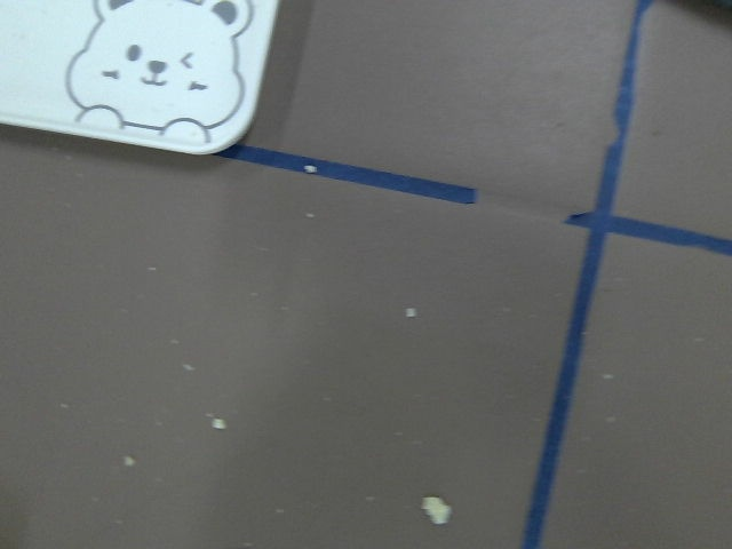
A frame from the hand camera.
Prompt: Along the viewing direction, how far away is the point at (445, 410)? A rough figure will do.
Response: 303 mm

Prompt: How far away from the viewer does the point at (114, 237) sit? A rough figure will do.
Response: 327 mm

Prompt: How much distance separates the camera from the point at (615, 415)? A rough figure will do.
Response: 297 mm

Prompt: What's the z-distance of the point at (596, 320) from the camera? A rough figure will do.
Response: 303 mm

Prompt: From where this photo was taken, how far away is the point at (69, 271)? A rough figure will do.
Response: 327 mm

Prompt: Need depth of the point at (63, 532) from the camera. A rough figure will do.
Response: 312 mm

Prompt: What depth would a depth sensor at the camera report for the point at (53, 56)? A rough figure will do.
Response: 337 mm

